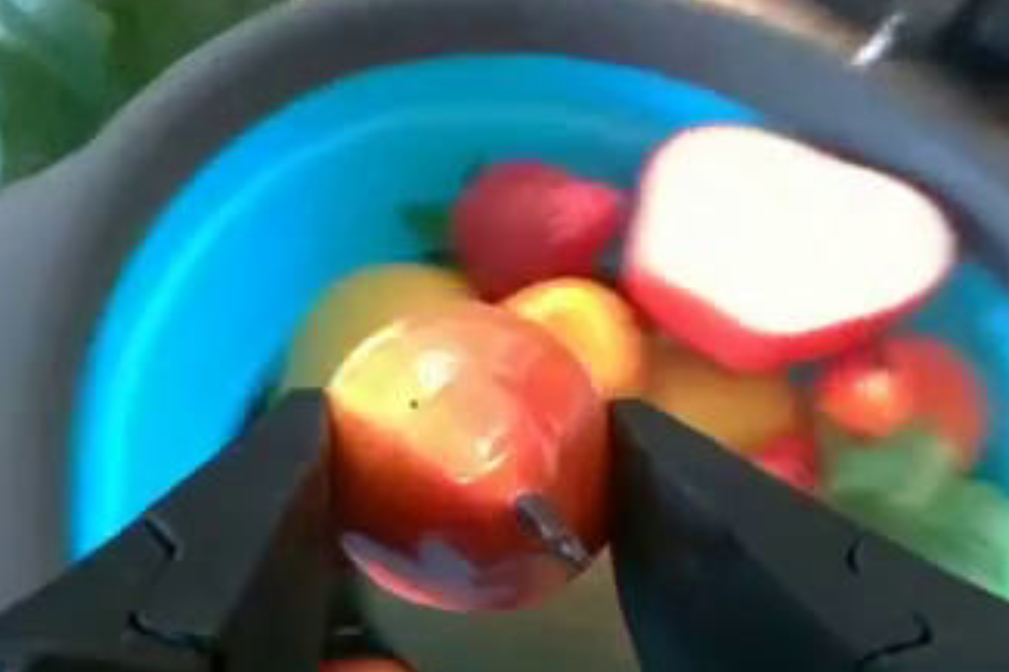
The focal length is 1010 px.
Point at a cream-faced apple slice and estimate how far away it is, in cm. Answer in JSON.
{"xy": [790, 246], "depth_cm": 18.7}
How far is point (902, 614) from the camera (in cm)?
6.2
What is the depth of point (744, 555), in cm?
7.1
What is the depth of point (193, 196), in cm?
17.7
